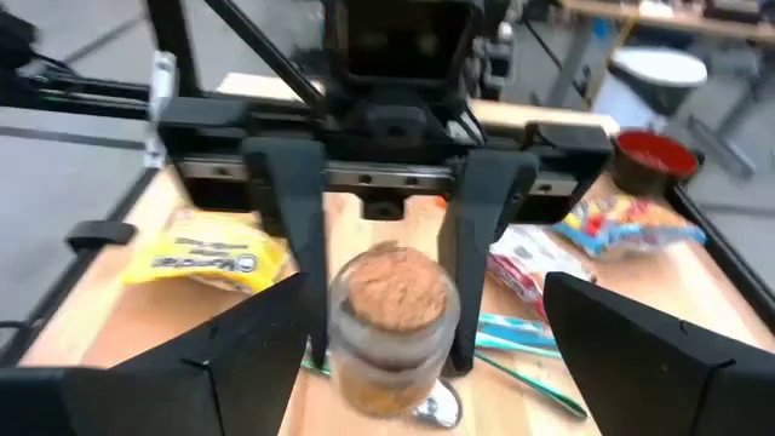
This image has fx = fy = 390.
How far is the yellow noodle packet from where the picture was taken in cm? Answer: 36.0
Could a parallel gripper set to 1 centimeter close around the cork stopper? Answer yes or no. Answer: no
